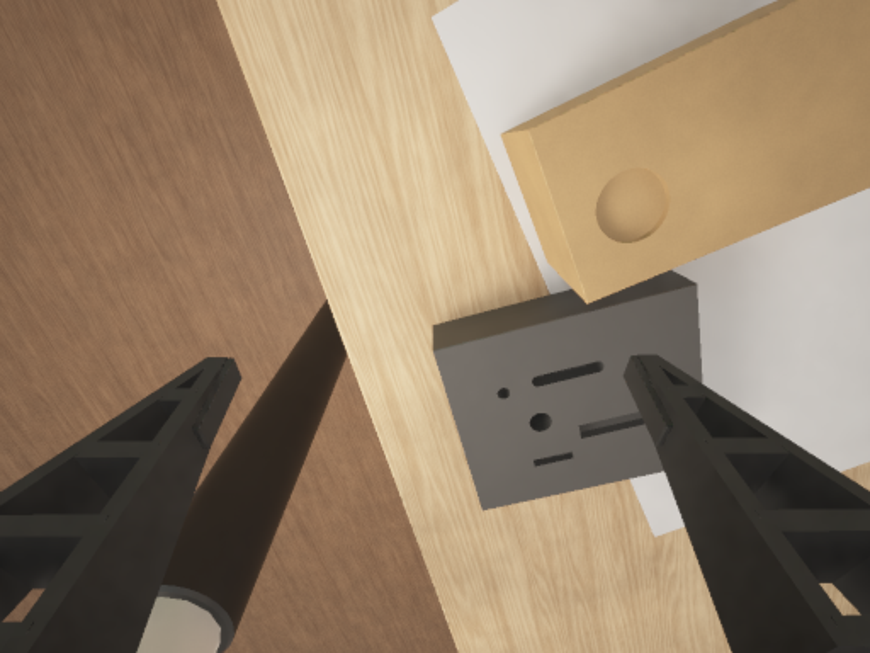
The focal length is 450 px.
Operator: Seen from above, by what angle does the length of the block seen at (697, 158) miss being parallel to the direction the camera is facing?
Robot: 66°.
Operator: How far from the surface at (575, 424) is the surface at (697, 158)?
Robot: 148 millimeters.
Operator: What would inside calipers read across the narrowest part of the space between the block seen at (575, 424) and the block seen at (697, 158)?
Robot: 20 millimeters.
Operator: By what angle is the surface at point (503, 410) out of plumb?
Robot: 90°.
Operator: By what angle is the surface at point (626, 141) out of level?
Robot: 0°.
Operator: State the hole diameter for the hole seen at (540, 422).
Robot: 13 millimeters.
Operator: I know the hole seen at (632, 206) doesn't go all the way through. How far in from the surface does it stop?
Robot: 4 millimeters.
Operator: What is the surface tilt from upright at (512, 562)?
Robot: 90°.
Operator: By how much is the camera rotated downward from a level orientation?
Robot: 68°.
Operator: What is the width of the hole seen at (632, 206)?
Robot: 29 millimeters.
